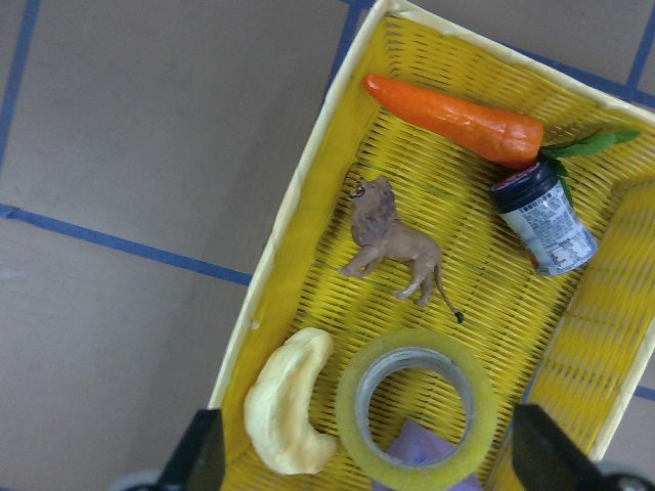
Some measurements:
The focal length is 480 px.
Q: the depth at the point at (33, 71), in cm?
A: 36 cm.
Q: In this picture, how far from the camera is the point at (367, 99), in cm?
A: 35 cm.
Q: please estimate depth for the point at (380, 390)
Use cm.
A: 40 cm.
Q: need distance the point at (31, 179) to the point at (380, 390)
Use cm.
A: 33 cm.
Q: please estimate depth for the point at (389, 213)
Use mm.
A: 352 mm.
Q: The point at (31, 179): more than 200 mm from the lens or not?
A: Yes.
